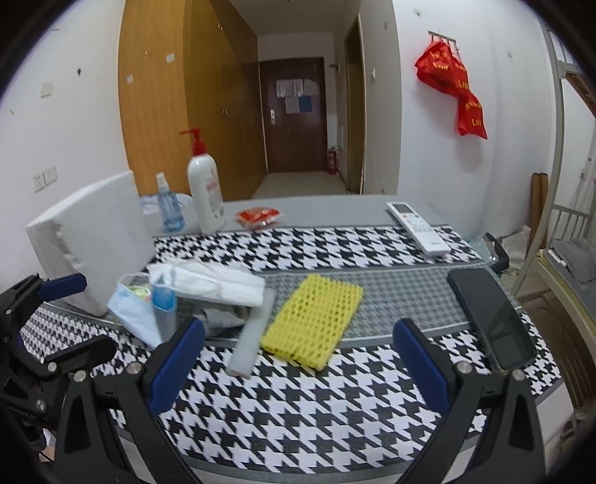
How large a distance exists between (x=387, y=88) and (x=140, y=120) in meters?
1.658

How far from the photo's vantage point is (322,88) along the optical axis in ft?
9.637

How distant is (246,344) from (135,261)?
0.250 m

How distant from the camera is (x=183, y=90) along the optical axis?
1011mm

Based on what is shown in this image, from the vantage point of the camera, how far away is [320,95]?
301.2 centimetres

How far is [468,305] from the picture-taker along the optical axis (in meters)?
0.207

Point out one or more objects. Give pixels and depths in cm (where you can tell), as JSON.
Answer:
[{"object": "folded blue face mask", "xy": [143, 316], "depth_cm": 20.0}, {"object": "red packet", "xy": [258, 216], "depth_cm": 40.6}, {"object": "white foam strip", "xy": [251, 339], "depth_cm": 20.3}, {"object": "phone", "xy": [491, 316]}, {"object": "white foam box", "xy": [92, 238]}, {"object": "remote", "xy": [417, 227], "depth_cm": 34.8}]

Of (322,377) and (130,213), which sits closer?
(322,377)

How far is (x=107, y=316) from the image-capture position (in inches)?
9.13

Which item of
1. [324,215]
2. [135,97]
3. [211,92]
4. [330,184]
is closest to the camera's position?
[324,215]

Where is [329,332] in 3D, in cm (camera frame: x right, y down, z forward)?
(2.9, 7.3, 20.1)

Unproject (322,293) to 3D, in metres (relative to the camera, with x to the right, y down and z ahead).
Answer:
(0.025, 0.044, 0.244)

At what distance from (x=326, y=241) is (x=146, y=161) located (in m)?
1.577

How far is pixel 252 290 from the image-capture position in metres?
0.236

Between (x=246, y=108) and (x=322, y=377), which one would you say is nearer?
(x=322, y=377)

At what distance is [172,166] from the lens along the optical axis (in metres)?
1.298

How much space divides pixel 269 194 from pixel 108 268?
271.4 centimetres

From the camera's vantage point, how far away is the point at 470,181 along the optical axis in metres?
1.144
